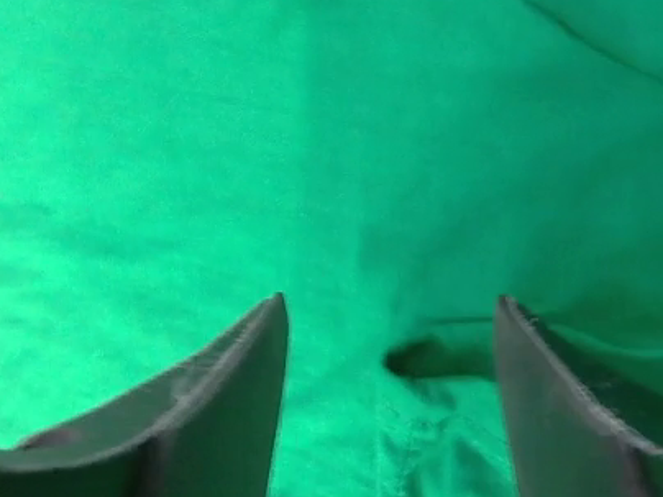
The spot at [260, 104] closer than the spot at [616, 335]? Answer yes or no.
No
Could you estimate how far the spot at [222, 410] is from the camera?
9.8 centimetres
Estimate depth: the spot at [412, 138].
15.5 centimetres
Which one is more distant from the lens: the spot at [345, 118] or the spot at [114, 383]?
The spot at [114, 383]
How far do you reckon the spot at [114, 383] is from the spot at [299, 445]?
7.6 centimetres
